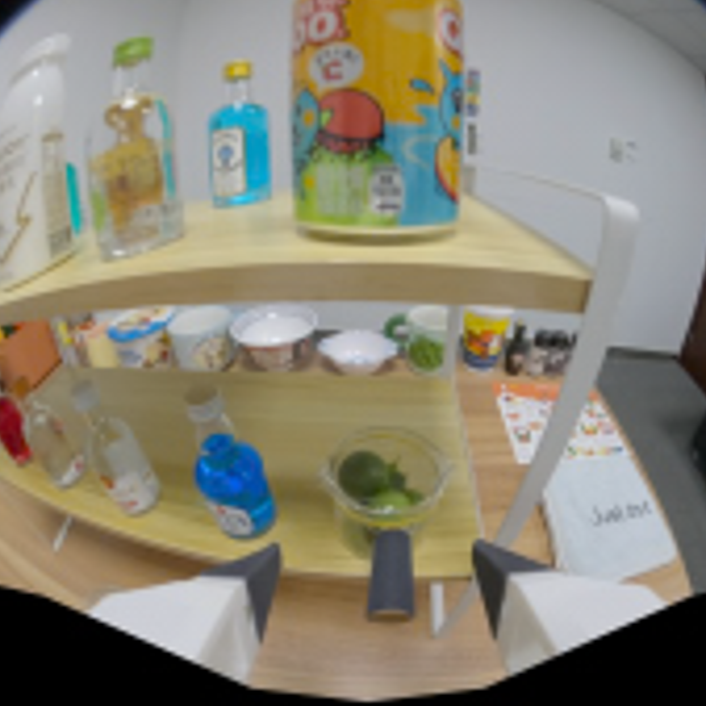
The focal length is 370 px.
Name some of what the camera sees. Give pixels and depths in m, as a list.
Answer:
- squat blue bottle [236,486]: 0.171 m
- tall blue bottle [236,135]: 0.172 m

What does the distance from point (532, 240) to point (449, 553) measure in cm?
17.2

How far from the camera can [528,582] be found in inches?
2.93

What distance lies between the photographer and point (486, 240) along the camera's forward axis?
0.11m

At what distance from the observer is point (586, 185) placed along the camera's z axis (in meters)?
1.56

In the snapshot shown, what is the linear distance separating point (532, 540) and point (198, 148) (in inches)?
85.94

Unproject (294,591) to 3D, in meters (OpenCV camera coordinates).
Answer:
(-0.060, 0.233, 0.301)

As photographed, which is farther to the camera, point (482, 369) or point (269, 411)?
point (482, 369)

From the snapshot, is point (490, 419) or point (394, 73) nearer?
point (394, 73)

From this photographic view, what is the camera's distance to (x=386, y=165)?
8.5 cm

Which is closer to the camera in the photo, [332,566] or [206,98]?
[332,566]

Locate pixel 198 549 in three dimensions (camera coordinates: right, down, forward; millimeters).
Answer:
(-96, 118, 186)

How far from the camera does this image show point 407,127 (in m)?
0.08

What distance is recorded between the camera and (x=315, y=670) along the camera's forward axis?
227mm

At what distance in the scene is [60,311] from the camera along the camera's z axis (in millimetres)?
100

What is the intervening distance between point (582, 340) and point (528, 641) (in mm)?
82

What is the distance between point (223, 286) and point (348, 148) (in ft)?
0.16

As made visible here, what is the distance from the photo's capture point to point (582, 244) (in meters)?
1.74
